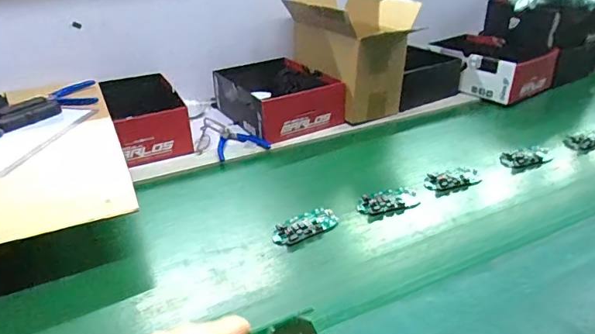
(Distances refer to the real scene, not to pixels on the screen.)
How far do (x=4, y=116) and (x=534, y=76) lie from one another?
38.33 inches

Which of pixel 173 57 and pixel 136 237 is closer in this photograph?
pixel 136 237

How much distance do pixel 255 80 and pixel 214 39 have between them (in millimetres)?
122

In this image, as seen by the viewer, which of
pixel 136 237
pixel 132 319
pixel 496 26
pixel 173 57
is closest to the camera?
pixel 132 319

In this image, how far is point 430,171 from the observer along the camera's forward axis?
0.754 metres

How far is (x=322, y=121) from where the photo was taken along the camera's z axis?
2.878 feet

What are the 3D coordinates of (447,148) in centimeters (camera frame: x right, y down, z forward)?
(27.6, -3.4, 84.9)

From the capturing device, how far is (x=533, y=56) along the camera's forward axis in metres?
0.966

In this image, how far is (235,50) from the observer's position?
0.988m

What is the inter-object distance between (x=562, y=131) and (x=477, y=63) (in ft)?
0.708

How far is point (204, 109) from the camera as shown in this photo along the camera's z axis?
38.39 inches

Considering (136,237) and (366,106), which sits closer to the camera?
(136,237)

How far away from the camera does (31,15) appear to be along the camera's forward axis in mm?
812

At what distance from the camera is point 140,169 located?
2.445ft

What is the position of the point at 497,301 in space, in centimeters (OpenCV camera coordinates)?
(22.2, 14.8, 51.4)

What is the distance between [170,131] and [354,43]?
360mm

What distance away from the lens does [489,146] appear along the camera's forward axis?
0.800 m

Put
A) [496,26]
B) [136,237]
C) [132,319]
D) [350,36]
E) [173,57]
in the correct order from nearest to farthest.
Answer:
[132,319]
[136,237]
[350,36]
[173,57]
[496,26]

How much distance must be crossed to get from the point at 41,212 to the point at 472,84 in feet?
2.757

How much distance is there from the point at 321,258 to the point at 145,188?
315 mm

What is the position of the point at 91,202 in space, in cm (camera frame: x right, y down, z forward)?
(-25.7, 4.4, 56.2)

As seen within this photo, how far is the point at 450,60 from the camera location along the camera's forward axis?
0.992m

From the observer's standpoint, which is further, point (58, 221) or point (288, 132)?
point (288, 132)
